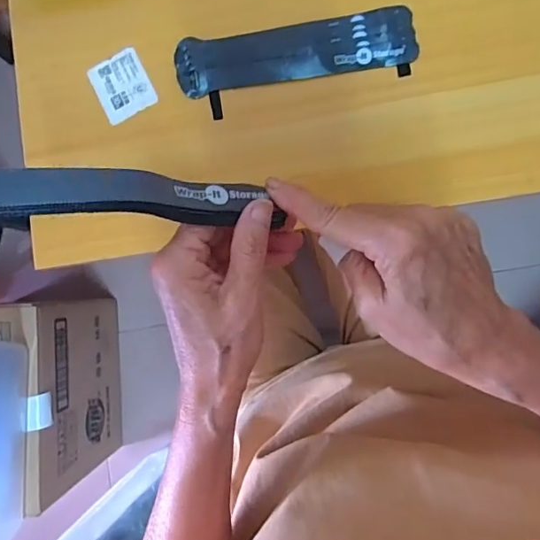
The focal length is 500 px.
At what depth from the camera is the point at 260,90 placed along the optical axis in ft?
1.399

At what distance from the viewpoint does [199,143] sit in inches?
16.92

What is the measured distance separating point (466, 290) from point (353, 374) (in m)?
0.172

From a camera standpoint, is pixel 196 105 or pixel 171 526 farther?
pixel 196 105

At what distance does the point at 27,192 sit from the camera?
23.2cm

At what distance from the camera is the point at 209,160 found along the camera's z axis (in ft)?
1.409

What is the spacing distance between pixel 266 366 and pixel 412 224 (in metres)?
0.286

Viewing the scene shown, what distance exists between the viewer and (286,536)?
265 millimetres

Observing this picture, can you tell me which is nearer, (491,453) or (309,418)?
(491,453)

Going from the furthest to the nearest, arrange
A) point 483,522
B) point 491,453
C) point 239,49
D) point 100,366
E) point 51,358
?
point 100,366 → point 51,358 → point 239,49 → point 491,453 → point 483,522

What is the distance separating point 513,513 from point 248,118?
33.5 centimetres

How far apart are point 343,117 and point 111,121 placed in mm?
204

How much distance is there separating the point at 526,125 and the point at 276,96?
20.9cm

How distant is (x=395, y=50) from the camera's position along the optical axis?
414mm

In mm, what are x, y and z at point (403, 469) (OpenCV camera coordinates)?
(72, 109, 284)

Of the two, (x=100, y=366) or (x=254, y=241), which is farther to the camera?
(x=100, y=366)

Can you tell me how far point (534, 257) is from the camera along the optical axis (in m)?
0.879

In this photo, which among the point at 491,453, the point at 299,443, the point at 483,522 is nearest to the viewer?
the point at 483,522

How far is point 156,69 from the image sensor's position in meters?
0.431

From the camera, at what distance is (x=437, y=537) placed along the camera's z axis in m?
0.237

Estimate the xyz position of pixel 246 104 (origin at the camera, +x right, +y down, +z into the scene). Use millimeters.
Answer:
(-21, -146, 428)

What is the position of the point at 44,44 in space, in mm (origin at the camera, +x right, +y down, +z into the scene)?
(-215, -215, 450)

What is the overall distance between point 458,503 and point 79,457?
67.8 cm
